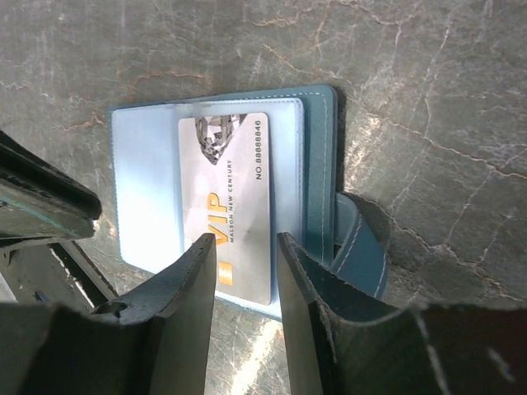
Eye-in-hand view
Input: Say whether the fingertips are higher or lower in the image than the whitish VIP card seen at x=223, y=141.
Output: In the image, the fingertips appear lower than the whitish VIP card seen at x=223, y=141.
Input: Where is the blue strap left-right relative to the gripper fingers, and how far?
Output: Best guess: 4.0 centimeters to the right.
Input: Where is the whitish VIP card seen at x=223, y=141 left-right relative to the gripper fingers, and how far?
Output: Best guess: 1.1 centimeters to the left.
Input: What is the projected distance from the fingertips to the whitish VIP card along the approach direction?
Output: 4.0 centimeters forward.
